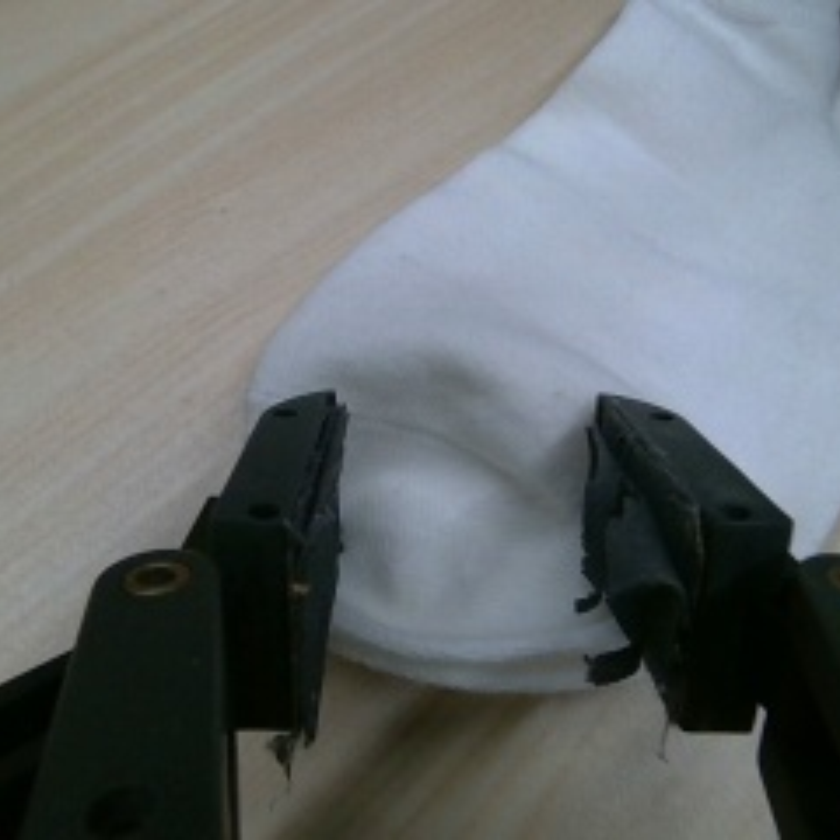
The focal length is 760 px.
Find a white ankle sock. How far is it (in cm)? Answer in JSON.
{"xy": [687, 253], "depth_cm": 13.3}
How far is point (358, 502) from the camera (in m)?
0.097
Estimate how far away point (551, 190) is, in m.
0.136
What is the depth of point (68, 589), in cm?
10.5
